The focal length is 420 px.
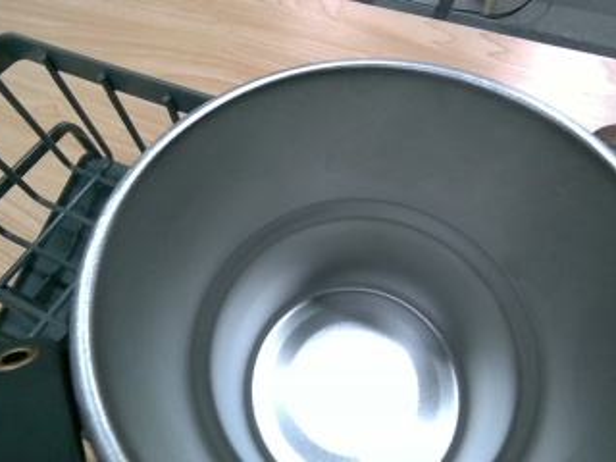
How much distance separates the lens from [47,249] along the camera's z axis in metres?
0.19

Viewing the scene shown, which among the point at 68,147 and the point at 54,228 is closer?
the point at 54,228

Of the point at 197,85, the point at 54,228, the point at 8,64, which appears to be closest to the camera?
the point at 8,64

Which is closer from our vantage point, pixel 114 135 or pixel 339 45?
pixel 114 135

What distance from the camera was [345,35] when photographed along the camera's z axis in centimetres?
30.5

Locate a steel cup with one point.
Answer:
(391,289)

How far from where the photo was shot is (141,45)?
318 mm

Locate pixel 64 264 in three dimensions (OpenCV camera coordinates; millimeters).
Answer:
(-107, 15, 185)

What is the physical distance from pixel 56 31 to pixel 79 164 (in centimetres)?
20.6

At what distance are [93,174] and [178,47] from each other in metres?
0.16

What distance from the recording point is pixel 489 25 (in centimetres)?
129.9

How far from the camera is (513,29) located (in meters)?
1.28

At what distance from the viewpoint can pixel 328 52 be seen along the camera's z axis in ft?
0.97

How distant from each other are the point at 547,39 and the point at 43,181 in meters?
1.44

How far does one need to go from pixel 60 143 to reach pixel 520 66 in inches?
11.98

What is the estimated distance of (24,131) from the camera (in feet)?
0.91

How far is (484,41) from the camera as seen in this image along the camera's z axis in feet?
0.95

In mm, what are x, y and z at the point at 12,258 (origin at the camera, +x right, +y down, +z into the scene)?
(-156, 15, 223)
